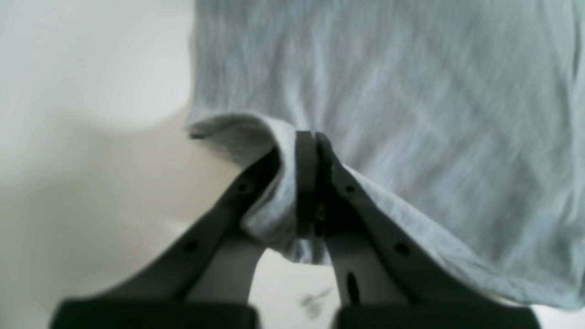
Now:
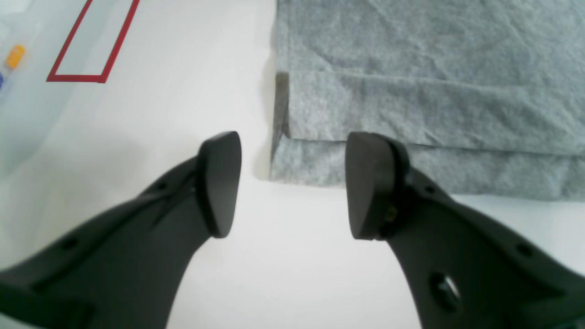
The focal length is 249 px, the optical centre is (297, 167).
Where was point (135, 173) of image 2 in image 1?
[14, 71]
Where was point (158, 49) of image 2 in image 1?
out of view
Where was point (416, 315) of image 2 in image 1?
hidden
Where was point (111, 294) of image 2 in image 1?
on the gripper
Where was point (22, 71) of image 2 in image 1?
out of view
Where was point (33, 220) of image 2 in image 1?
out of view
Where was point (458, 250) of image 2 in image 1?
on the gripper
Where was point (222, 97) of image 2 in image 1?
out of view
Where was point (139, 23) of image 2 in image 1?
out of view
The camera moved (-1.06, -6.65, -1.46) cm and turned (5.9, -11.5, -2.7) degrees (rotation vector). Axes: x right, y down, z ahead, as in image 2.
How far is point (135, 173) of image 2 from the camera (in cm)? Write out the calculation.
In image 1: (14, 71)
Lens distortion: too large to triangulate
Depth ~ 24.2 cm
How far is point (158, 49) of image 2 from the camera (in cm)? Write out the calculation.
In image 1: out of view, so can't triangulate
Depth ~ 29.1 cm
